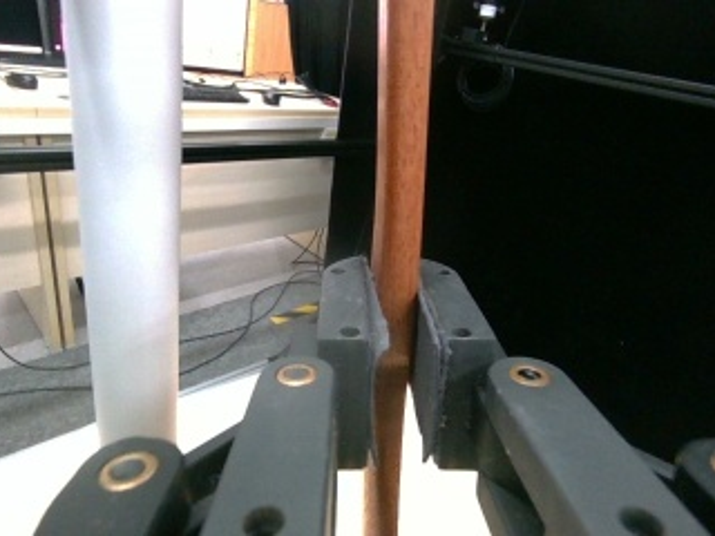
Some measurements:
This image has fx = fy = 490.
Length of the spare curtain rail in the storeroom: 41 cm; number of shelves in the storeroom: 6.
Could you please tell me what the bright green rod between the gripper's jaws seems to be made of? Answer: The rod is brown, and looks wooden.
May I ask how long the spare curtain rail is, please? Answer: 41 cm
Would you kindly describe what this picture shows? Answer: A dark grey robotic gripper is holding an upright brown wooden rod beside a whitish vertical post, with a desk, cables and a black backdrop behind them.
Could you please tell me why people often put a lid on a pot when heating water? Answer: A lid traps heat and steam, so the water boils faster and uses less energy.
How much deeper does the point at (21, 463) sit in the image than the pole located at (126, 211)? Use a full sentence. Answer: The point at (21, 463) is farther from the camera than the pole located at (126, 211) by 311 millimeters.
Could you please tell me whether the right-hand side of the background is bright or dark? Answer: The right-hand side of the background is very dark, almost entirely black.
